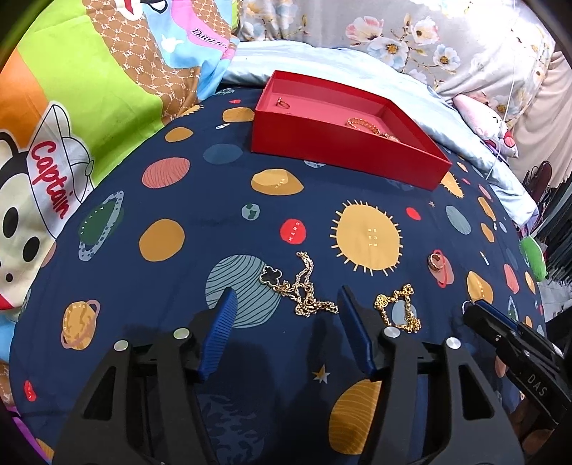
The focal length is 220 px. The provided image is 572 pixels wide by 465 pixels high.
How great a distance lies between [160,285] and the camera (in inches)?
4.67

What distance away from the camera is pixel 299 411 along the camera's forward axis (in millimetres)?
89

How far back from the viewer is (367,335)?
7.5 cm

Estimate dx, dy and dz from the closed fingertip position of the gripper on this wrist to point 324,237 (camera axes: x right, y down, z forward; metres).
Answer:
(0.029, -0.031, 0.035)

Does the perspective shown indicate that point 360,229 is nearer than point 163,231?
No

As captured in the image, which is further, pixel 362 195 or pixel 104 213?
pixel 362 195

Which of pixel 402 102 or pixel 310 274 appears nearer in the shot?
pixel 310 274

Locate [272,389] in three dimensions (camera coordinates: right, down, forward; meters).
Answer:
(-0.008, 0.083, 0.095)

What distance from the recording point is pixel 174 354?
0.199 ft

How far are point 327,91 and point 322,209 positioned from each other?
30.7 centimetres

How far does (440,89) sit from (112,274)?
1.469m

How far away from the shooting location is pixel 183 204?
16.1 cm

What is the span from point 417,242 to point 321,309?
0.121 m

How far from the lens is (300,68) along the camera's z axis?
16.68 inches

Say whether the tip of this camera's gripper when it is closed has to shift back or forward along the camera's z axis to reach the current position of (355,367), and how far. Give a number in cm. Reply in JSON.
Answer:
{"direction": "back", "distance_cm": 2.1}

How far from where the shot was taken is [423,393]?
98mm

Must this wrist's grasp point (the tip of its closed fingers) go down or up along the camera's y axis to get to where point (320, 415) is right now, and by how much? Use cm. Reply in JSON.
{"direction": "down", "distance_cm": 6.5}

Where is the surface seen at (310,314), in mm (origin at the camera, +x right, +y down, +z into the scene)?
(14, 50, 127)

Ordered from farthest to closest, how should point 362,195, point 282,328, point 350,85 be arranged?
point 350,85 → point 362,195 → point 282,328

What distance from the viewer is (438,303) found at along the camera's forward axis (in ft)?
0.474

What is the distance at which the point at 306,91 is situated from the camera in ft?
1.163

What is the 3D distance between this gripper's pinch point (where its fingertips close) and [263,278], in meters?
0.017

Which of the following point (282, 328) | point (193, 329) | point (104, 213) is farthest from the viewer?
point (104, 213)

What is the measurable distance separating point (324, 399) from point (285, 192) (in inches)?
6.23

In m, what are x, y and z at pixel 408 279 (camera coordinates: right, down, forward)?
(0.098, 0.038, 0.155)

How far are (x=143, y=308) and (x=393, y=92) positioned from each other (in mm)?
762

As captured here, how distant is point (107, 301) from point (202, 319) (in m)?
0.080
